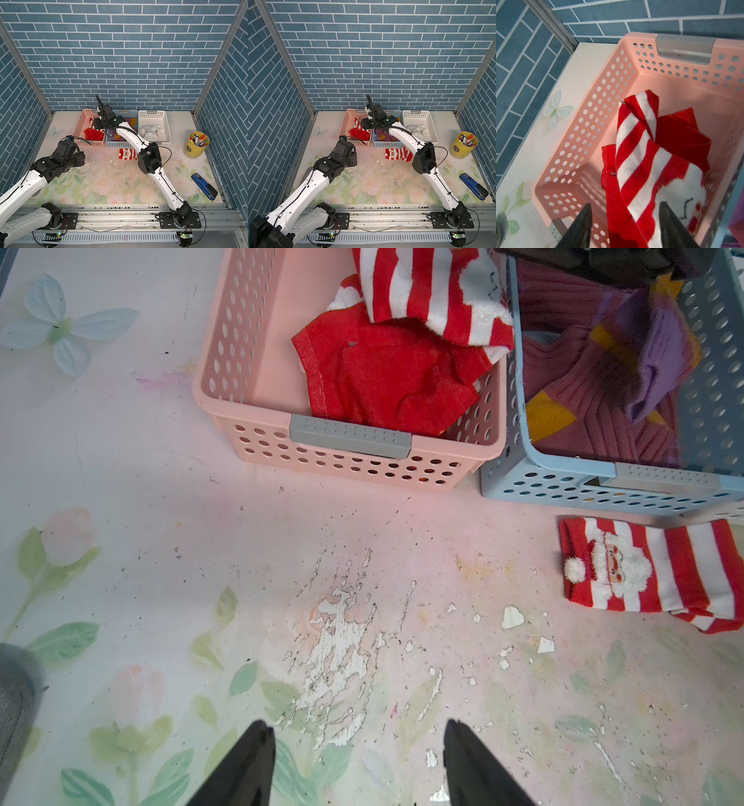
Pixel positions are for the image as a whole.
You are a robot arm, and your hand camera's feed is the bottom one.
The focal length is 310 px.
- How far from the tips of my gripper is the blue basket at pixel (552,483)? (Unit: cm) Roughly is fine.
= 24
